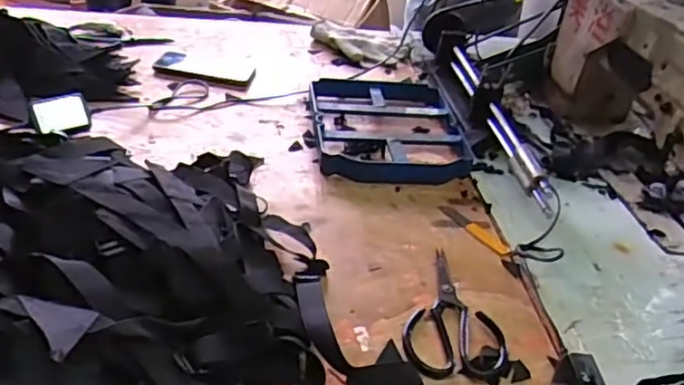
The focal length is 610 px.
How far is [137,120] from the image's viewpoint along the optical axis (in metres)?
0.912

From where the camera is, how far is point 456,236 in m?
0.768

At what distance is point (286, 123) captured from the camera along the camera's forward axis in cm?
95.1

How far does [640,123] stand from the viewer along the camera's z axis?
101.7 cm

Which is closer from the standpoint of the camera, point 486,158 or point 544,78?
point 486,158

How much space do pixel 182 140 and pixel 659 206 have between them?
67.2 centimetres

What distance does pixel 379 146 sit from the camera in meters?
0.899

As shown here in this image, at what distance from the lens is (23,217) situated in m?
0.573

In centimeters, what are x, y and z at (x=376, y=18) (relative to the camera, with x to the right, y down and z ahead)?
(12.2, -61.6, 218.6)

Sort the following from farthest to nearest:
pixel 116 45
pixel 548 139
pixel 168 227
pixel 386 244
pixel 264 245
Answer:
pixel 116 45 > pixel 548 139 > pixel 386 244 > pixel 264 245 > pixel 168 227

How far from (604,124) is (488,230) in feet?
1.333

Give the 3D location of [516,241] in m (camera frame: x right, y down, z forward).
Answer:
(0.218, 0.061, 0.764)

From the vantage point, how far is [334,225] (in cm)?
76.6

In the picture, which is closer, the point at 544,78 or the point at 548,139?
the point at 548,139

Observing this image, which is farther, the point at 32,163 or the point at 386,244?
the point at 386,244

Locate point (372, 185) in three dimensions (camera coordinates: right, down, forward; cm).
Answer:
(4.2, -1.0, 84.5)

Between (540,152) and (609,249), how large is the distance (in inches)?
8.45

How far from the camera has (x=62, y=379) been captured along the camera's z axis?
456 mm

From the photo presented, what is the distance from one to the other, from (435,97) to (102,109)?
20.36 inches

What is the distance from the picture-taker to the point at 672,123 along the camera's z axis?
0.802 metres

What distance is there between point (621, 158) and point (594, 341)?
1.305 feet

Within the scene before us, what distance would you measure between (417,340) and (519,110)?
0.565 meters

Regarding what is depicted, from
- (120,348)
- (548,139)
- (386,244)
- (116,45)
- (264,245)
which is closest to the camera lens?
(120,348)
